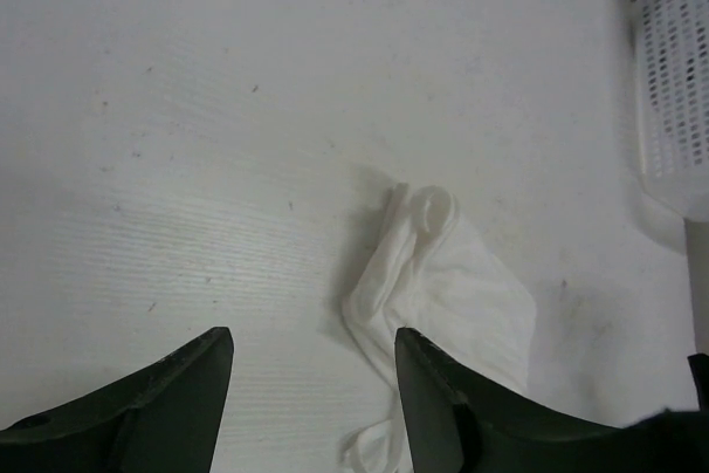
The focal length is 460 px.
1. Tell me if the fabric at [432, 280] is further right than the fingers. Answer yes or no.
Yes
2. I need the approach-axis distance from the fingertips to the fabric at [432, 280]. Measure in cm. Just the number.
9.3
